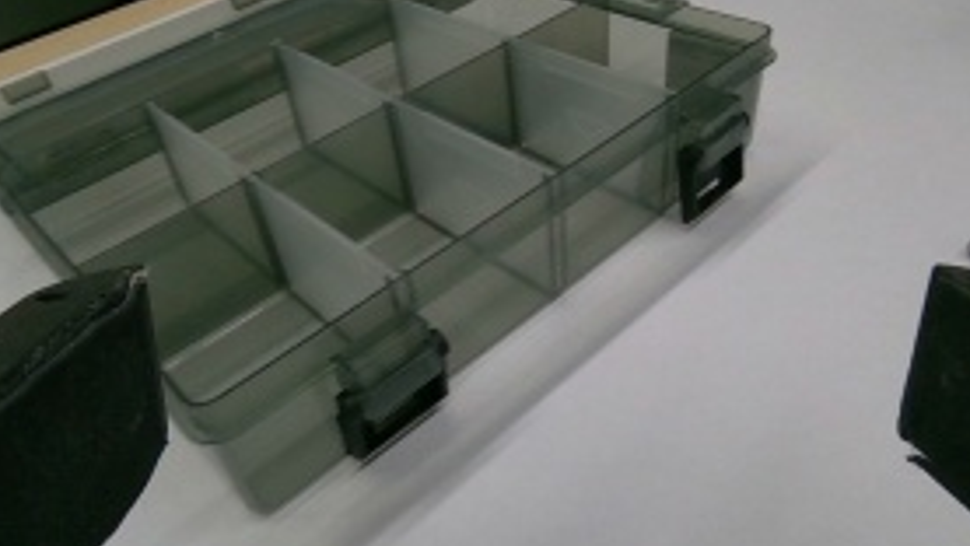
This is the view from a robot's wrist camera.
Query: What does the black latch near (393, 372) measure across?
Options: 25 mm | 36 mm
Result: 25 mm
